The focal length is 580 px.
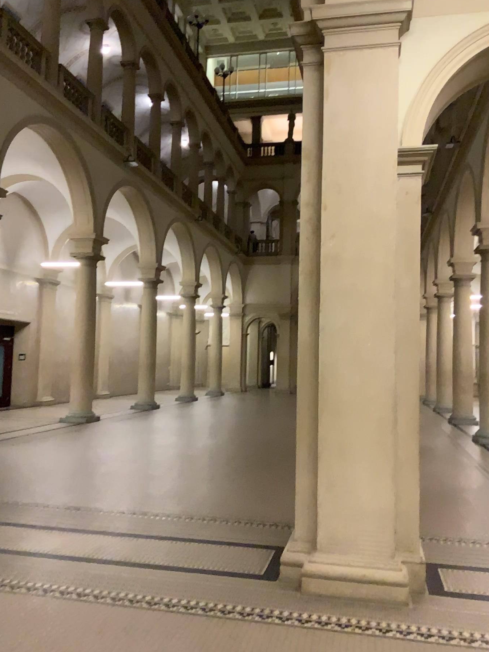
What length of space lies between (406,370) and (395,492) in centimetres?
86

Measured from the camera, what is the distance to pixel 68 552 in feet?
15.4

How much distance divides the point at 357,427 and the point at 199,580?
1.60 metres

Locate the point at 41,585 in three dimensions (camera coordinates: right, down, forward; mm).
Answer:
(-1420, 1816, 4089)

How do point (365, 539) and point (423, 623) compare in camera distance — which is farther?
point (365, 539)

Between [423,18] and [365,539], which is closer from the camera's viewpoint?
[365,539]

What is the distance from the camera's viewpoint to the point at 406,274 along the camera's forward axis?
4189 mm

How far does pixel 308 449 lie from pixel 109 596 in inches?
65.6

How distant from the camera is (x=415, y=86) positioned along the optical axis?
4312 mm

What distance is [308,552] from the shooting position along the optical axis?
162 inches

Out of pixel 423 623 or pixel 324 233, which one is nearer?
pixel 423 623

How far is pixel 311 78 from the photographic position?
178 inches

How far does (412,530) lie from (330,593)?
70 centimetres

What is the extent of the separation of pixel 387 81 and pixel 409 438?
2.58 m

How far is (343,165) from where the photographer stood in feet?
13.9

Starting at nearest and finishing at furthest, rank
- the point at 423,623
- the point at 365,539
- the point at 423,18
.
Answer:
the point at 423,623
the point at 365,539
the point at 423,18

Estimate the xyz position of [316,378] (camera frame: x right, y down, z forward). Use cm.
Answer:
(52, 38, 418)

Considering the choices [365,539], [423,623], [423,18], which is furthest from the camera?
[423,18]

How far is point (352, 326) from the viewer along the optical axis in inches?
163

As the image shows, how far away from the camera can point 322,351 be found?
165 inches

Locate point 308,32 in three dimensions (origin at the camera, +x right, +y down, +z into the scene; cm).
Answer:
(50, -228, 447)

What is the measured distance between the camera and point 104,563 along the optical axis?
4.51m

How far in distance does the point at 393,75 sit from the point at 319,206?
42.6 inches
